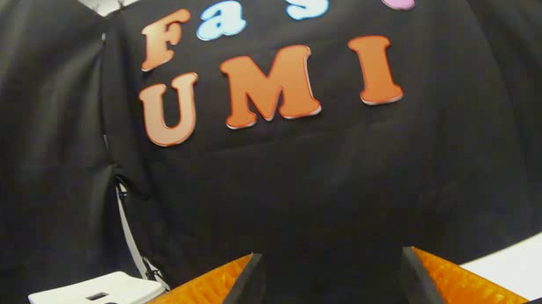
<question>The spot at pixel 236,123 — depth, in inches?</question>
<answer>44.8</answer>
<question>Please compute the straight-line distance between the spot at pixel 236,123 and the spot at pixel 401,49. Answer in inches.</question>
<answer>29.6</answer>
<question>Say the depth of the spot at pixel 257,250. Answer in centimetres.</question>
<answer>110.5</answer>
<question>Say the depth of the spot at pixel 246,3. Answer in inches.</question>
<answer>46.2</answer>
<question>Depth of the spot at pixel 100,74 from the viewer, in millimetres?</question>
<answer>1263</answer>
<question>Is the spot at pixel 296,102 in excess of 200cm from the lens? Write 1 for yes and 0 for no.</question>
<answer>0</answer>
